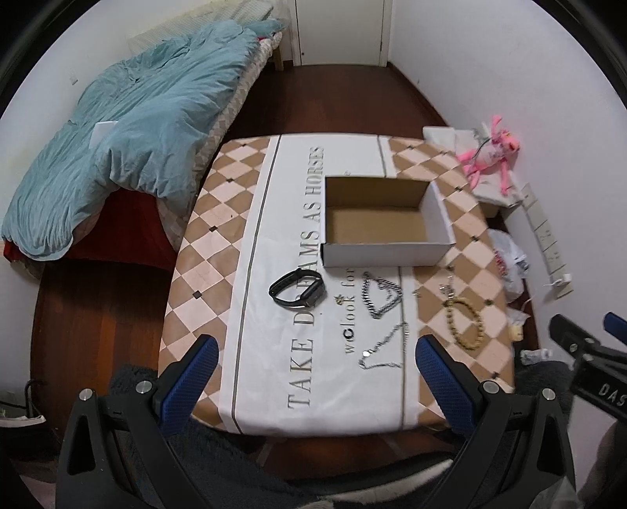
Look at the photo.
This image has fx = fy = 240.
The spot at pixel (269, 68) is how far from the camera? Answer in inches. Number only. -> 68.1
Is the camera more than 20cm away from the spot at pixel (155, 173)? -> Yes
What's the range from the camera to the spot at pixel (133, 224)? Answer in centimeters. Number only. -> 48.6
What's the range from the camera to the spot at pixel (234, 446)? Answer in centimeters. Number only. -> 25.3
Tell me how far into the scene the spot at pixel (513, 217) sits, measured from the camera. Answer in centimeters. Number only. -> 73.7
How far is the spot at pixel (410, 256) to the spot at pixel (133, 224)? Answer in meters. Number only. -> 0.633
